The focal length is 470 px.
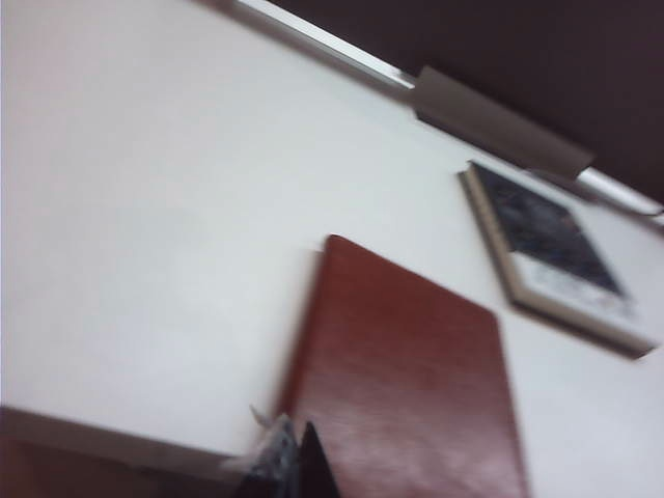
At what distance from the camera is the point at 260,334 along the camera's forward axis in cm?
27.2

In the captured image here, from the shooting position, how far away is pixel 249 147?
421 mm

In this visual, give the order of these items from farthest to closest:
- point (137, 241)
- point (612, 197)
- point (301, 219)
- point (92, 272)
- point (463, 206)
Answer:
1. point (612, 197)
2. point (463, 206)
3. point (301, 219)
4. point (137, 241)
5. point (92, 272)

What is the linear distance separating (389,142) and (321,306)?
14.13 inches

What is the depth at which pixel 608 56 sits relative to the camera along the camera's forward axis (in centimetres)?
77.0

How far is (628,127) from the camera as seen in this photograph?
2.796 ft

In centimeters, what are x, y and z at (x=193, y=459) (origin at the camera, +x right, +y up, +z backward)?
(-6.6, -9.4, -21.3)

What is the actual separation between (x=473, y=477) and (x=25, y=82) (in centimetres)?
39.3

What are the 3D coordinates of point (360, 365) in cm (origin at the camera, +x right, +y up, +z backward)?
(1.1, -6.4, -26.1)

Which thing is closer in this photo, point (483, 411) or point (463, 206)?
point (483, 411)

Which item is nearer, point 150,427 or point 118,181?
point 150,427

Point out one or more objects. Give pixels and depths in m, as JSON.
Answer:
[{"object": "black book", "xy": [555, 254], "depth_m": 0.515}, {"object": "red book", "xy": [410, 385], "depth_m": 0.268}]

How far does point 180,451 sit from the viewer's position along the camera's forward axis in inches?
8.25

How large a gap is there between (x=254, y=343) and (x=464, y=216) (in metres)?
0.342

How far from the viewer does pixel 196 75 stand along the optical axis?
47.7 cm

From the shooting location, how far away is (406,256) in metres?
0.412

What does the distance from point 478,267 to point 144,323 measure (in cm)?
32.4

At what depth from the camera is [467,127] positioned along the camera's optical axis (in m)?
0.818
